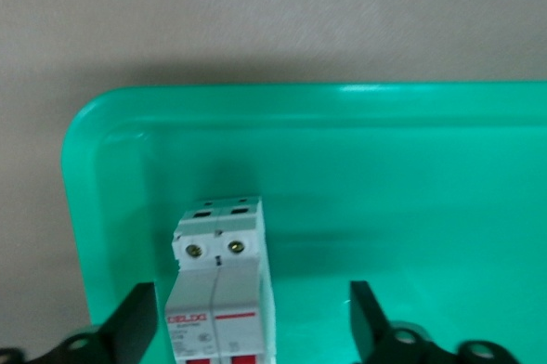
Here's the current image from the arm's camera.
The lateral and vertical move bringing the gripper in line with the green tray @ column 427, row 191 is 9.0 cm to the right and 4.1 cm up.
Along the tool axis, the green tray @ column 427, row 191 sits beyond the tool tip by 2.6 cm.
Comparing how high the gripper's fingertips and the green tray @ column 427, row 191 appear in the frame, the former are lower.
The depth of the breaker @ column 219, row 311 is 13.0 cm.
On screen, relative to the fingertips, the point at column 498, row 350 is lower.
